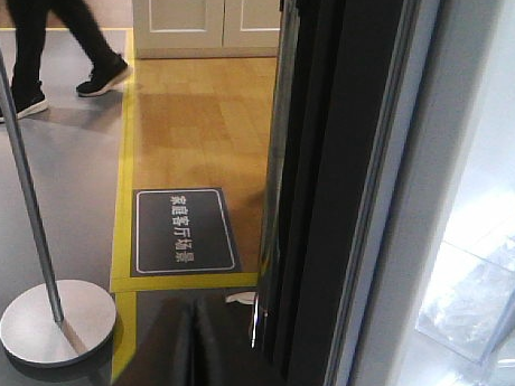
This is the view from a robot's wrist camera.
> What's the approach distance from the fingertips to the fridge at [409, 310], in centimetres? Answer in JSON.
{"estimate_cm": 24.0}
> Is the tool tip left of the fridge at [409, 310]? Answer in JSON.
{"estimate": true}
